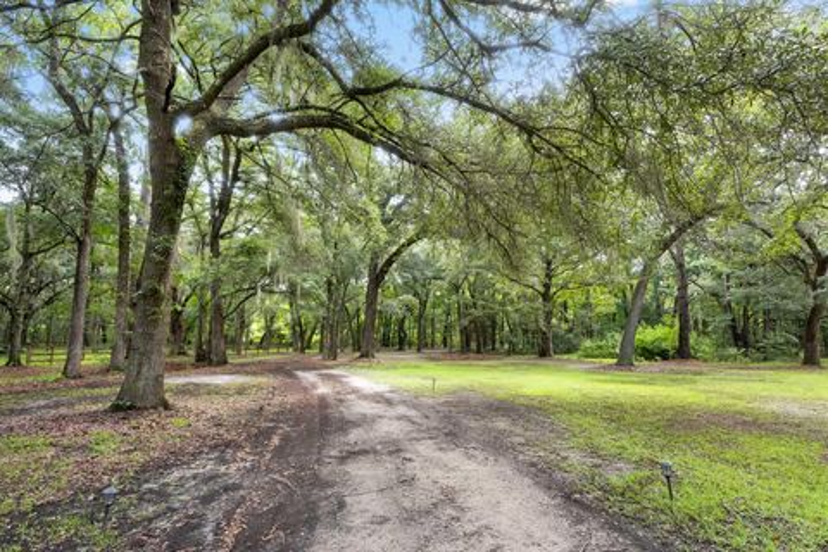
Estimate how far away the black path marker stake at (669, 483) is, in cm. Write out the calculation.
Endpoints: (661, 461), (673, 500)
True size ≈ 32.5 cm
Apparent size = √((673 - 661)² + (500 - 461)²) = 41 px
Focal length ≈ 440 px
Distance from the camera = focal length × true size / apparent size = 440 × 32.5 / 41 = 348.8 cm
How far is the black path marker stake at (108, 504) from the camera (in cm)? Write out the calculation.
Endpoints: (116, 486), (103, 519)
True size ≈ 24.7 cm
Apparent size = √((116 - 103)² + (519 - 486)²) = 35 px
Distance from the camera = focal length × true size / apparent size = 440 × 24.7 / 35 = 310.5 cm
